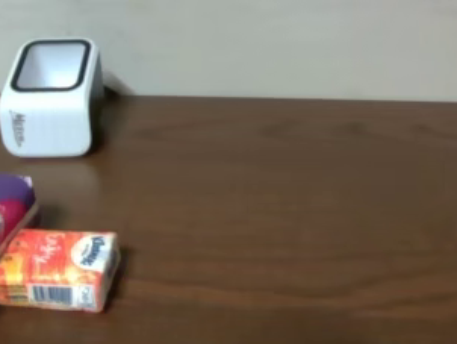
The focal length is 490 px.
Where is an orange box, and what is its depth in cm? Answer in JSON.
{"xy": [50, 272], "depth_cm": 30.1}
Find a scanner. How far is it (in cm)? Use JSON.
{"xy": [50, 97], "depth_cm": 46.5}
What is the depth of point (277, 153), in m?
0.488
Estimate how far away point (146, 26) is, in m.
0.579
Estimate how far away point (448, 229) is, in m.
0.382
